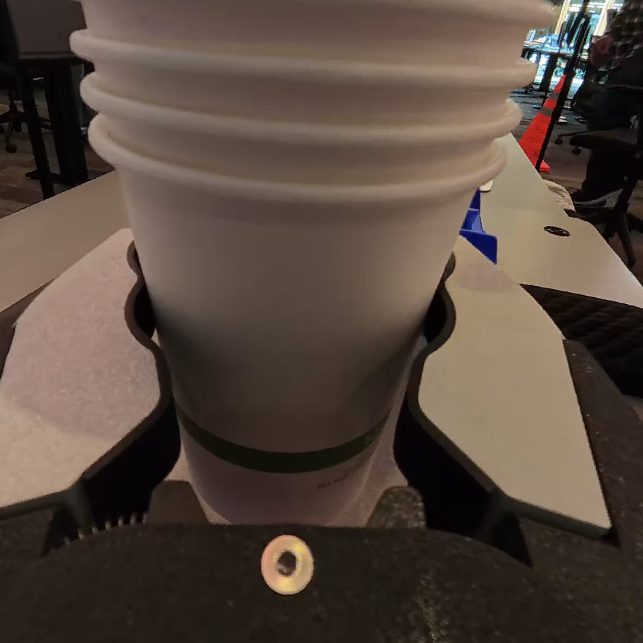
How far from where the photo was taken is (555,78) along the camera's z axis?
3.446 meters

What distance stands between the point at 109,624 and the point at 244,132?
5.7cm

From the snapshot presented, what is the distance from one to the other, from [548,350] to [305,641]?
0.218 ft

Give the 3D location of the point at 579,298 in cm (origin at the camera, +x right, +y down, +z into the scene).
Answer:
(25.6, -2.9, 46.0)

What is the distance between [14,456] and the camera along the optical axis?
0.212ft

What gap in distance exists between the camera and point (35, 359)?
0.078 meters

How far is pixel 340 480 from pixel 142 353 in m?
0.067

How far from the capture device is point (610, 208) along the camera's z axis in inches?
92.07

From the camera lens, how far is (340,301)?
7.8 centimetres

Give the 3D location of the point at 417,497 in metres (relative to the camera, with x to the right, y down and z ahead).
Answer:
(0.013, 0.023, 0.065)

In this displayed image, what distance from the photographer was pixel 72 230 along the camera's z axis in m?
0.495

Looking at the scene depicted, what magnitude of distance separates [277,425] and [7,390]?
0.171 ft

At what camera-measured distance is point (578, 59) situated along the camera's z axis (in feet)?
7.325

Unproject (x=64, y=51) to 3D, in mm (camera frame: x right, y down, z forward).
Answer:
(-474, -498, 711)

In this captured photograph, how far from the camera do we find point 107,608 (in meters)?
0.049

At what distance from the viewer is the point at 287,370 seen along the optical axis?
0.089 meters
